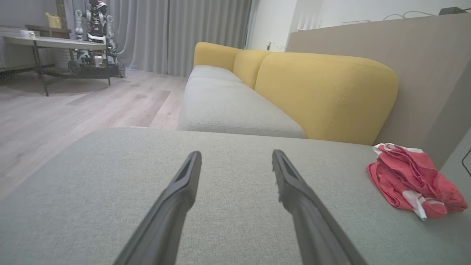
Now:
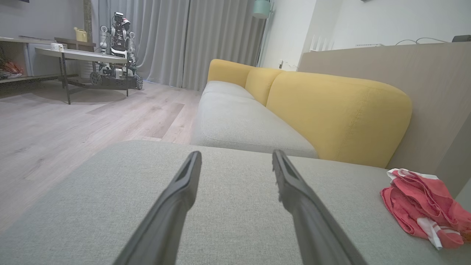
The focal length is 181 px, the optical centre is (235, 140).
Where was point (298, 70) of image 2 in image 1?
[286, 50]
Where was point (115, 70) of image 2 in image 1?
[95, 57]
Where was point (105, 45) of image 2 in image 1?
[81, 30]
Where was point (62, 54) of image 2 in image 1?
[34, 42]
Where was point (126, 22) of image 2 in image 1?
[102, 5]
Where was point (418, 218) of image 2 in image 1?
[404, 191]
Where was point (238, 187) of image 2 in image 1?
[223, 169]
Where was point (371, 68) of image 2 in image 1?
[358, 45]
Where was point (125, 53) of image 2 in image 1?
[103, 38]
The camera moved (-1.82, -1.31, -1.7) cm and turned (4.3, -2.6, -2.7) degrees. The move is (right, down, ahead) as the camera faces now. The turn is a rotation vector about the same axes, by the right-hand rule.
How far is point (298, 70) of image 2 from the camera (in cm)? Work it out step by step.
In image 1: (286, 50)
Lens distortion: small
Corrected for the turn = (286, 50) rotated by (-4.3, 2.6, 2.7) degrees = (297, 68)
Parallax in y = 68 - 70 = -2 px, too small to triangulate
Estimated depth ≈ 189.4 cm
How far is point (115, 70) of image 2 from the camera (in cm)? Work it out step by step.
In image 1: (95, 57)
Lens distortion: too large to triangulate
Estimated depth ≈ 252.9 cm
